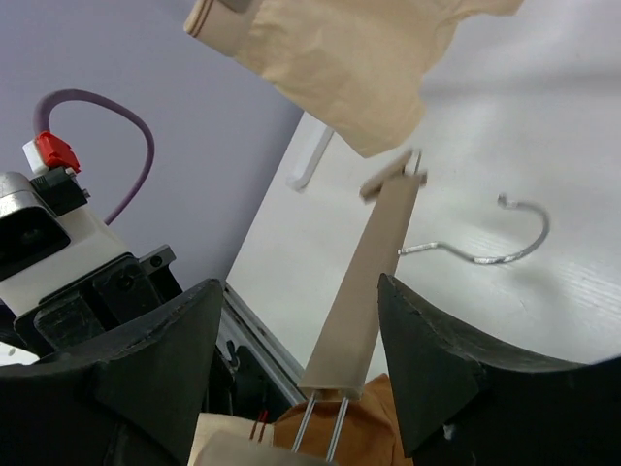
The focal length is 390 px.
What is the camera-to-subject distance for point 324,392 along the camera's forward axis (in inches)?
7.15

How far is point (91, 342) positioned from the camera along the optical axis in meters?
0.09

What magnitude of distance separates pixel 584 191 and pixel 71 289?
41.7cm

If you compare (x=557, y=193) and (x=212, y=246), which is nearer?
(x=557, y=193)

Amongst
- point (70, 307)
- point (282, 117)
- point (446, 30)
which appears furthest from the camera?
point (282, 117)

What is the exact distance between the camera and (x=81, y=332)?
0.585ft

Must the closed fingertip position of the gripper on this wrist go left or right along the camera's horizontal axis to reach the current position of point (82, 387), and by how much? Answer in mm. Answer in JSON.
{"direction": "left", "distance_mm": 32}

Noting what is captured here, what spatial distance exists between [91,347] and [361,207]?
49.9cm

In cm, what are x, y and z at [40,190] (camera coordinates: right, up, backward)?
(-12.2, 2.0, -17.0)

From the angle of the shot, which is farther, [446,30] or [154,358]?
[446,30]

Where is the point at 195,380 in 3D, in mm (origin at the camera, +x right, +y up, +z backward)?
(-36, -44, -117)

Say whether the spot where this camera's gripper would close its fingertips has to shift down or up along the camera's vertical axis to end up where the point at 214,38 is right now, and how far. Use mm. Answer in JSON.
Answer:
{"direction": "up", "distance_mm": 135}

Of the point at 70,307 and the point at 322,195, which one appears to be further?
the point at 322,195

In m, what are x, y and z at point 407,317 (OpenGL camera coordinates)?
(0.026, -0.022, -0.105)

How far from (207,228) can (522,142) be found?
56.6 centimetres

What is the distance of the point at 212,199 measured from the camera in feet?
2.45

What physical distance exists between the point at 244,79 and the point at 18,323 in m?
0.62

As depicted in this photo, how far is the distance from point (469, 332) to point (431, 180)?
42.7cm

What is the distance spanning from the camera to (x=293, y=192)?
2.291ft

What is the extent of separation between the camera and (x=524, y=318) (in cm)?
36.3

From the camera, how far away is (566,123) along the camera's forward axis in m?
0.39

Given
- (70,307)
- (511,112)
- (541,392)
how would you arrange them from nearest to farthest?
1. (541,392)
2. (70,307)
3. (511,112)

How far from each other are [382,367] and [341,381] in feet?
1.00

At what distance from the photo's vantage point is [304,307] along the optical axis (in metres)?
0.59

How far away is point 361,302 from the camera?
20.9cm

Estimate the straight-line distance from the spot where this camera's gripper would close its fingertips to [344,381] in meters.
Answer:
0.06

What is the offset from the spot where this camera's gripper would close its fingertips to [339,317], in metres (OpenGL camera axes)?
(0.020, -0.025, -0.058)
